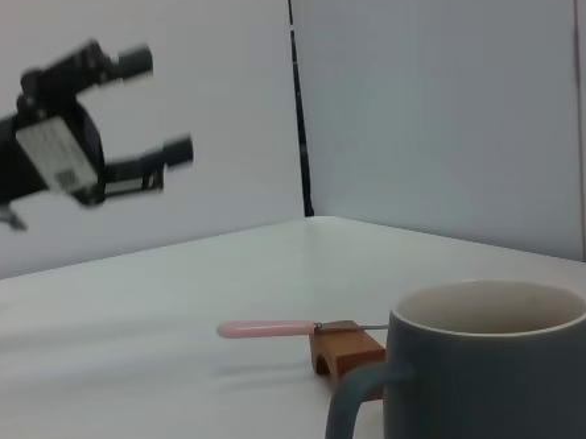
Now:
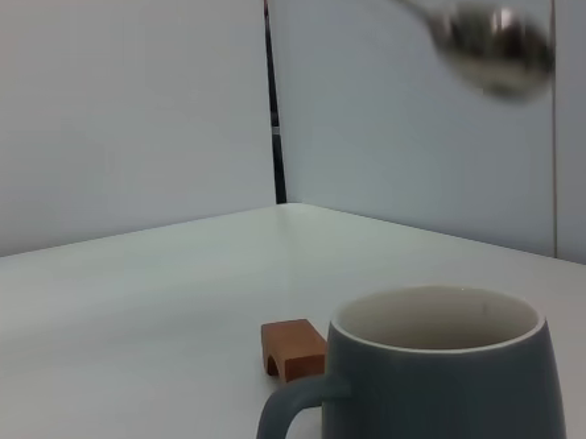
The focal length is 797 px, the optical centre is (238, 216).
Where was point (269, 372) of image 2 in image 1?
[318, 371]
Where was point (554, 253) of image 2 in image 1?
[584, 258]
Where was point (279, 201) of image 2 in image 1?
[307, 214]
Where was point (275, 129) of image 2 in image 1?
[302, 147]
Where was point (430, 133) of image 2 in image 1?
[458, 145]
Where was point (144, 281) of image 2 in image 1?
[184, 291]
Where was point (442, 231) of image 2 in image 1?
[471, 239]
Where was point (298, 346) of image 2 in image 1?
[348, 343]
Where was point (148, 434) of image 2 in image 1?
[209, 428]
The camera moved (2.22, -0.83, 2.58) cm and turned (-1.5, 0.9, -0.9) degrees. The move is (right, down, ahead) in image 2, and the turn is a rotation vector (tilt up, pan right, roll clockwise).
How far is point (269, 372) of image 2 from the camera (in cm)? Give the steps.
Match in image 1: (318, 371)
Lens distortion: small
With the camera's turn undone = (318, 371) rotated by (1.5, -0.9, 0.9) degrees = (303, 350)
Disparity in x = 303 - 269 = 34 px
Pixels from centre = 303 - 238 = 65 px
Depth = (focal length × move right - pixels from centre × move ahead) / disparity = (797 × 2.22 - 65 × 2.58) / 34 = (1769.34 - 167.7) / 34 = 1601.64 / 34 = 47.1 cm
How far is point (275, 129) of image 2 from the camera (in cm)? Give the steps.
Match in image 1: (302, 147)
Lens distortion: small
With the camera's turn undone = (302, 147) rotated by (1.5, -0.9, 0.9) degrees = (291, 127)
Disparity in x = 291 - 275 = 16 px
Pixels from centre = 291 - 238 = 53 px
Depth = (focal length × move right - pixels from centre × move ahead) / disparity = (797 × 2.22 - 53 × 2.58) / 16 = (1769.34 - 136.74) / 16 = 1632.6 / 16 = 102.0 cm
